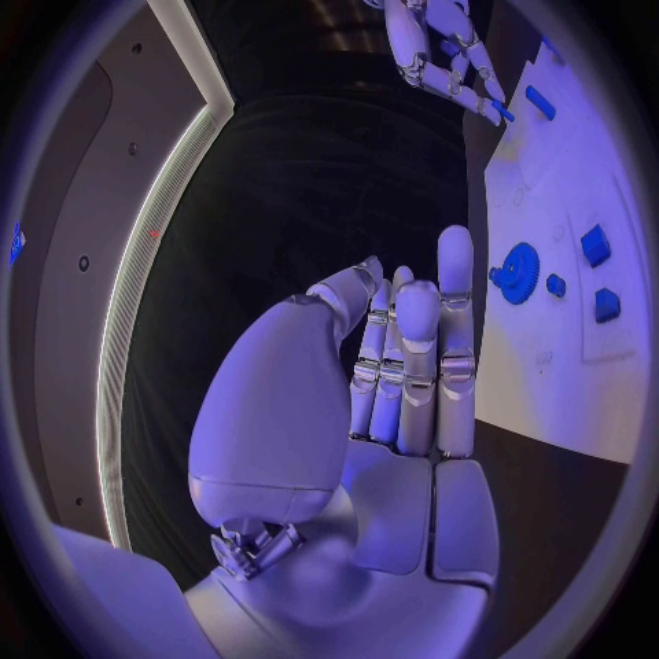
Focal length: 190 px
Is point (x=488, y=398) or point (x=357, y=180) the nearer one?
Going with point (x=488, y=398).

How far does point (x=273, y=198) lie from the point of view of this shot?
Point (x=273, y=198) sits about 0.790 m away.

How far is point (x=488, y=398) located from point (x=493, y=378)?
~0.023 m

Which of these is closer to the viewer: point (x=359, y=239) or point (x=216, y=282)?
That would be point (x=359, y=239).

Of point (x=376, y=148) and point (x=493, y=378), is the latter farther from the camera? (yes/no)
no

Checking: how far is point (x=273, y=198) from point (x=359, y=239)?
My estimate is 0.455 m.

